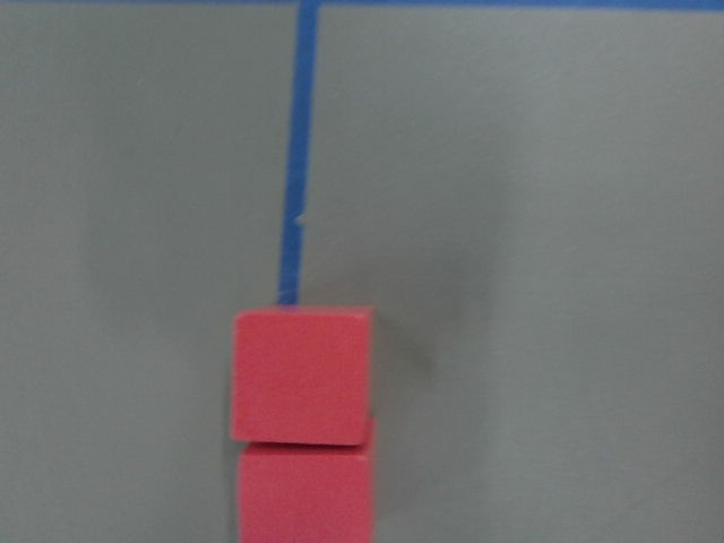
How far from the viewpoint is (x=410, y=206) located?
0.257 metres

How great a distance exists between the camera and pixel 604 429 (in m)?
0.251

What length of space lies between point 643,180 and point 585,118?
0.040 metres

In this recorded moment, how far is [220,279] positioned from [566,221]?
0.173 m

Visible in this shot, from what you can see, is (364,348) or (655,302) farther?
(655,302)

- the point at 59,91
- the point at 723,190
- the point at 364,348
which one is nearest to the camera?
the point at 364,348

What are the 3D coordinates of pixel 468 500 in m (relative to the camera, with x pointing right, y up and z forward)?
(0.053, -0.114, 0.257)

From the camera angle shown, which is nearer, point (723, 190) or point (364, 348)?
point (364, 348)

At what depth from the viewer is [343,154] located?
0.259 m

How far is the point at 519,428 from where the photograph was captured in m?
0.254

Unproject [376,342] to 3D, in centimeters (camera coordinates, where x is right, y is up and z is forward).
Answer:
(0.7, -3.6, 25.9)

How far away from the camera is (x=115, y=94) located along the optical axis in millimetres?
268

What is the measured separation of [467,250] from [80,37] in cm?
22.6

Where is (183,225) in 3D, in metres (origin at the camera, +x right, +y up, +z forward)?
(-0.091, 0.022, 0.267)

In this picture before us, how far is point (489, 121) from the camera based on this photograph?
253 millimetres

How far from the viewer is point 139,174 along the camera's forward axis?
0.268m

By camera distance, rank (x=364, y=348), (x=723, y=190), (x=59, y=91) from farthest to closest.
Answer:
1. (x=59, y=91)
2. (x=723, y=190)
3. (x=364, y=348)

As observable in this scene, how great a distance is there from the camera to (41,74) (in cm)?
27.1

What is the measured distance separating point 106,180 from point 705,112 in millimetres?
296

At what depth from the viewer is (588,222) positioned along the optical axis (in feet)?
0.820

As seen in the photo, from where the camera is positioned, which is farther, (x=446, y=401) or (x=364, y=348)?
(x=446, y=401)

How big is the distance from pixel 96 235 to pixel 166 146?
0.059 metres

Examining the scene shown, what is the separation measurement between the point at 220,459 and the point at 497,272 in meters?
0.169
